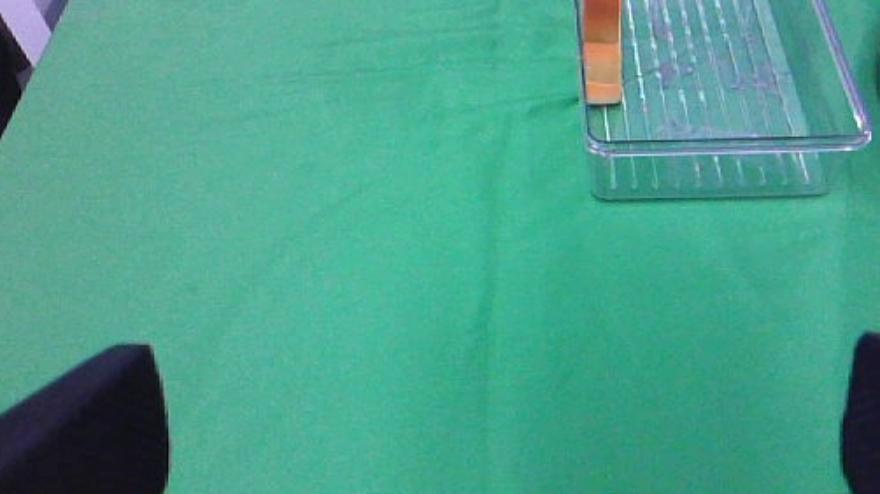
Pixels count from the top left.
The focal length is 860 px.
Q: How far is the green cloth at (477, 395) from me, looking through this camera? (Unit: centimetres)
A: The camera is 38.3 centimeters from the green cloth at (477, 395).
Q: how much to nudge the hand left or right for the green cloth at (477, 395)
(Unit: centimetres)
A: For the green cloth at (477, 395): 0.8 centimeters left.
